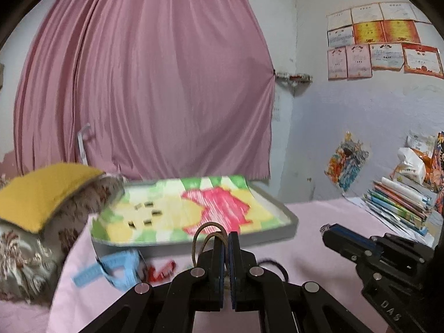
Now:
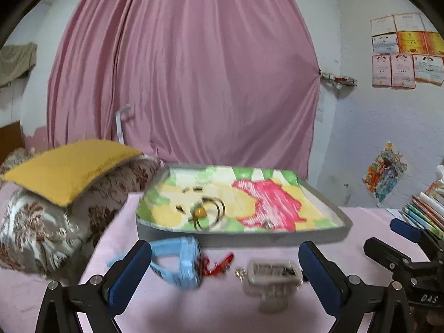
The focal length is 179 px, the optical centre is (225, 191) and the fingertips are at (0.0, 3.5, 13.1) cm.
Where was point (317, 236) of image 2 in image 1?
[262, 236]
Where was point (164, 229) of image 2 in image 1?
[113, 244]
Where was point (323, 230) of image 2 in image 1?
[269, 230]
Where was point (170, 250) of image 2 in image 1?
[120, 262]
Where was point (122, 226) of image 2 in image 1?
[83, 245]
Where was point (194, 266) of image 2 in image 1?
[136, 275]
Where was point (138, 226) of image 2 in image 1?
[94, 244]
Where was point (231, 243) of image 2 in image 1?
[174, 252]
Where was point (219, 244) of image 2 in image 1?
[163, 253]
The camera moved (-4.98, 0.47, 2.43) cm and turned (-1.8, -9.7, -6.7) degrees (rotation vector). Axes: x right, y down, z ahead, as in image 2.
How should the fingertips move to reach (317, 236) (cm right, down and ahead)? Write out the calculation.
Same point in image 1: (262, 236)
Lens distortion: too large to triangulate
Estimated depth ≈ 24.0 cm
Right of the camera ≈ 14.0 cm
Down from the camera ≈ 6.8 cm
Offset = (right, down, depth) - fingertips = (14.0, 6.8, 24.0) - (0.0, 3.5, 13.1) = (14.0, 3.3, 10.9) cm
Is that point where the fingertips would close? no
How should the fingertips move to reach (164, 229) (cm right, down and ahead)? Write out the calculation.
Same point in image 1: (113, 244)
Lens distortion: too large to triangulate
Estimated depth ≈ 19.7 cm
Right of the camera ≈ -7.1 cm
Down from the camera ≈ 4.4 cm
Offset = (right, down, depth) - fingertips = (-7.1, 4.4, 19.7) - (0.0, 3.5, 13.1) = (-7.1, 0.9, 6.6) cm
Is that point where the fingertips would close? no
